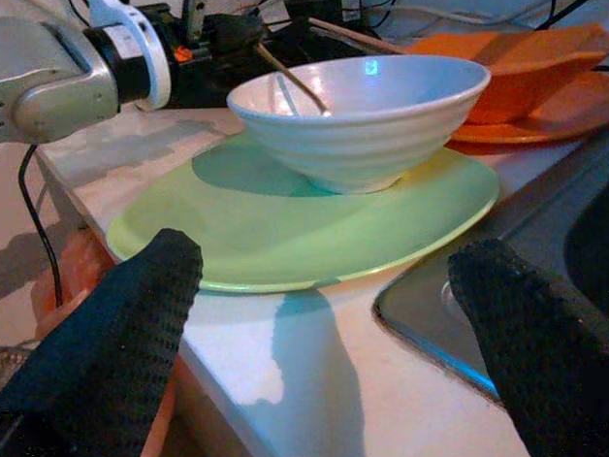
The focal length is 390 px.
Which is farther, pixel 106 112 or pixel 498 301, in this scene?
pixel 106 112

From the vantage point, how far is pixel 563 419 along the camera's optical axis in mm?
65

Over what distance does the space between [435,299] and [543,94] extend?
229 millimetres

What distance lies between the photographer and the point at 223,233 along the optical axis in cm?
23.9

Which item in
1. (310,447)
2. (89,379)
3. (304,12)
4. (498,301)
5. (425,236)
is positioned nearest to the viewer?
(89,379)

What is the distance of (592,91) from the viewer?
1.135 ft

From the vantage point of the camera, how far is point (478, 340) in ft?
0.295

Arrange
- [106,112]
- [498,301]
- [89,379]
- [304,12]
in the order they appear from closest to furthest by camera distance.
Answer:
[89,379], [498,301], [106,112], [304,12]

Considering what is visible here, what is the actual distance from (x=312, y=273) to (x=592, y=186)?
0.195 metres

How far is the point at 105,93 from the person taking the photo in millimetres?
249

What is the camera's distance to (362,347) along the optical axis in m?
0.164

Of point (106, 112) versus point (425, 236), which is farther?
point (106, 112)

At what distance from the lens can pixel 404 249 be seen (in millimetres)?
201

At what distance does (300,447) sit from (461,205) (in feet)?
0.515

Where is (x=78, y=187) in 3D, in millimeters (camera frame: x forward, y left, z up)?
(370, 217, 39)

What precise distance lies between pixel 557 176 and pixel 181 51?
27.4 centimetres

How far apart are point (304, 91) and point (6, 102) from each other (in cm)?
19.2

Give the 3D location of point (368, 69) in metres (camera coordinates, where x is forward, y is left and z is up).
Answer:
(0.295, -0.049, 0.121)

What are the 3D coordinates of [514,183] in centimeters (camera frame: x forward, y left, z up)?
(26.2, -14.1, 3.0)

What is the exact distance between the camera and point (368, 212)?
0.766 ft

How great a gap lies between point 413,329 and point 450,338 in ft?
0.049

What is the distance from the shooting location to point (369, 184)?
0.806ft

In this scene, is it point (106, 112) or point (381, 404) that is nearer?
point (381, 404)
